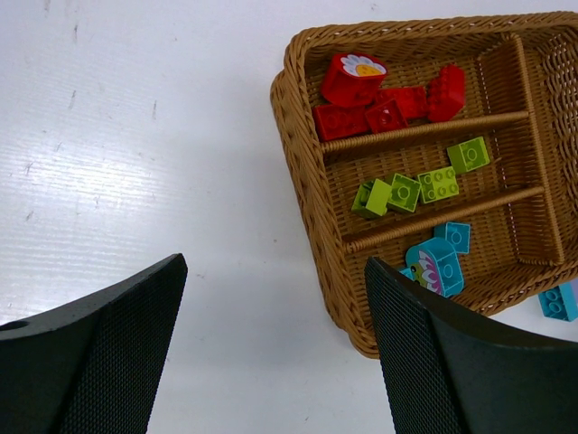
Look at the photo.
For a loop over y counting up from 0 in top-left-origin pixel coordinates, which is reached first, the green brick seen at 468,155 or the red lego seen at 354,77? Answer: the red lego
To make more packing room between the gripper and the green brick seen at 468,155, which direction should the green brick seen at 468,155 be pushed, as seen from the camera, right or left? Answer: right
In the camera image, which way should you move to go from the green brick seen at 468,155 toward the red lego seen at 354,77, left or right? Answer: left
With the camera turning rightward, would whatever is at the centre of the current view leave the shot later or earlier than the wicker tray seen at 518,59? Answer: earlier
